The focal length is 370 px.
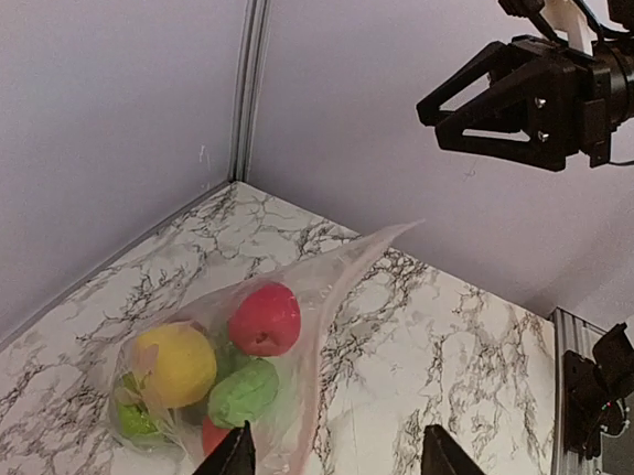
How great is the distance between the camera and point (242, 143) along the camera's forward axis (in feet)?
2.468

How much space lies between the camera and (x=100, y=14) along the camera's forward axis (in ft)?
1.162

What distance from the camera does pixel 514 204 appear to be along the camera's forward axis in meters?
0.578

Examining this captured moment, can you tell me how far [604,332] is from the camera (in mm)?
587

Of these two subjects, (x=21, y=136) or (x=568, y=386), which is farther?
(x=568, y=386)

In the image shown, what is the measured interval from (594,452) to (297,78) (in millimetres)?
790

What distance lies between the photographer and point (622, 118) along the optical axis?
17.6cm

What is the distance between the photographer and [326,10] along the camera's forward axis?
55.7 centimetres

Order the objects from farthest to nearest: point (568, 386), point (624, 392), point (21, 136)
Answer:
point (568, 386)
point (624, 392)
point (21, 136)

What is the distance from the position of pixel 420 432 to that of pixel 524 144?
0.352m

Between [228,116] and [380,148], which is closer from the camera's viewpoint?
[380,148]

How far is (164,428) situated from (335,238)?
0.450 metres

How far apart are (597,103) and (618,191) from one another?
0.471m

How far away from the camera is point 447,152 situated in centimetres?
59.2

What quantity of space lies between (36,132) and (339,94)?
482 mm

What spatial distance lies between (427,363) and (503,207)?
304mm

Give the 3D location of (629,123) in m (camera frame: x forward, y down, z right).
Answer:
(0.416, -0.182, 0.478)

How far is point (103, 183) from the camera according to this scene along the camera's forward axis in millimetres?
483

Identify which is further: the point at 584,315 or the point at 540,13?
the point at 584,315

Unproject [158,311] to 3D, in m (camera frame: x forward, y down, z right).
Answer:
(0.472, 0.099, -0.218)

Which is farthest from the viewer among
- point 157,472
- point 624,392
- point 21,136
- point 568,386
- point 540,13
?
point 568,386

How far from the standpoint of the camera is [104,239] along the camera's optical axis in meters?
0.523

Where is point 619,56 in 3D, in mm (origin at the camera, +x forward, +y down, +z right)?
(162, -117, 189)
